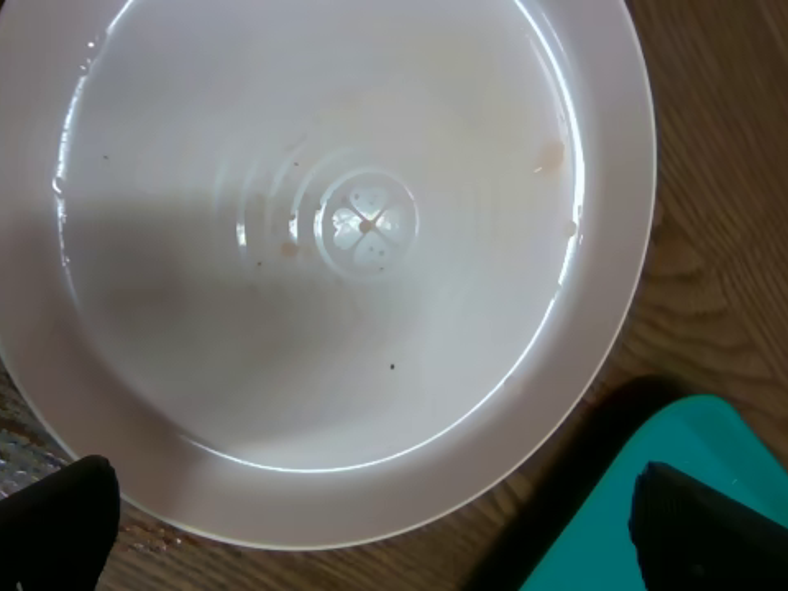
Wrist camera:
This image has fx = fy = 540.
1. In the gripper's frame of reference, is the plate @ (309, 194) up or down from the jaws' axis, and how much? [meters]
You'd move 0.030 m up.
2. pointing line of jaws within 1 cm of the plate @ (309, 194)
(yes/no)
no
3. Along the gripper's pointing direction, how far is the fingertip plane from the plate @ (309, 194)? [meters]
About 0.084 m along the axis.
